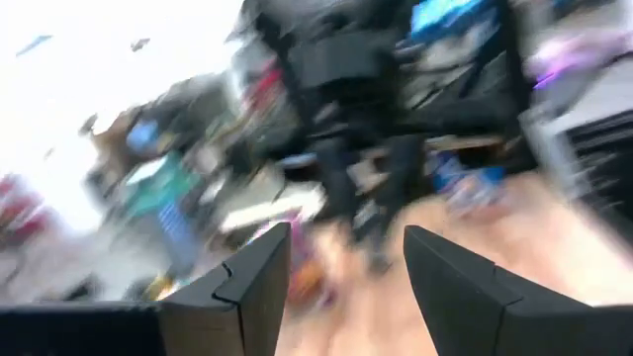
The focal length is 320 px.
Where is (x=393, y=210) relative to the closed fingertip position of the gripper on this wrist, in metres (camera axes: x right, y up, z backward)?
(0.039, -0.001, -0.105)

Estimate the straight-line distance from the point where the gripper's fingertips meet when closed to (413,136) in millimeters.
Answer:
134

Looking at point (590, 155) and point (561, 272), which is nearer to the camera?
point (561, 272)

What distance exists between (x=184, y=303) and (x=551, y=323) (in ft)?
0.197

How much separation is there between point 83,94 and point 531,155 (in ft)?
15.405

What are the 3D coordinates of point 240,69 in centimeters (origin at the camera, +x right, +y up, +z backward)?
(-99.9, 141.5, -406.7)

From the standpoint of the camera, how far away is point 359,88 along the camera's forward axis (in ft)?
0.739

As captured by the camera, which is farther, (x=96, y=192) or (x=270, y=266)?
(x=96, y=192)

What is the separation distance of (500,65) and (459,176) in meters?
0.187

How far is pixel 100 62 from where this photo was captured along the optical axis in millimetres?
3770

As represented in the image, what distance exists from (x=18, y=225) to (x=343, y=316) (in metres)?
5.311

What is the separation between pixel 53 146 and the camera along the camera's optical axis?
3918mm

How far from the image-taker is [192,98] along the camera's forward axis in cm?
402.3

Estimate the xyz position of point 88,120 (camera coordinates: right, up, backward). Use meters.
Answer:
(-2.832, 0.745, -3.891)

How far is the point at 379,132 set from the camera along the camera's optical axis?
0.244m

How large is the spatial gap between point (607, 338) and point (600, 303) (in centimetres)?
34.6

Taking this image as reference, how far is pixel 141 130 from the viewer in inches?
156.95

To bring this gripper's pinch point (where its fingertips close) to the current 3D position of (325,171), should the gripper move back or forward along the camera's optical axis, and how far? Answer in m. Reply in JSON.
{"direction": "forward", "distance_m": 0.140}

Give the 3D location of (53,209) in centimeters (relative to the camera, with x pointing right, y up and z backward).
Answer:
(-342.8, -36.5, -409.1)

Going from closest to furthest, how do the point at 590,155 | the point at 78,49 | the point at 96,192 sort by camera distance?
the point at 590,155
the point at 78,49
the point at 96,192

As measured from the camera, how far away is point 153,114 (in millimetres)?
3969

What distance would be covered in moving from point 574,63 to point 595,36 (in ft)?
0.325

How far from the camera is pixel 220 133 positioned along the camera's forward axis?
4.220 m

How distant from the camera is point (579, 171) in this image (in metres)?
0.523

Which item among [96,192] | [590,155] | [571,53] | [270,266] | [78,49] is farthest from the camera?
[96,192]

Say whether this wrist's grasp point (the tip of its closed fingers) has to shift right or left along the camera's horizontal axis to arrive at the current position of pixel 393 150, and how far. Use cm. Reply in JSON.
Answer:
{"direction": "right", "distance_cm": 4.2}

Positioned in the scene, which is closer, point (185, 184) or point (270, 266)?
point (270, 266)
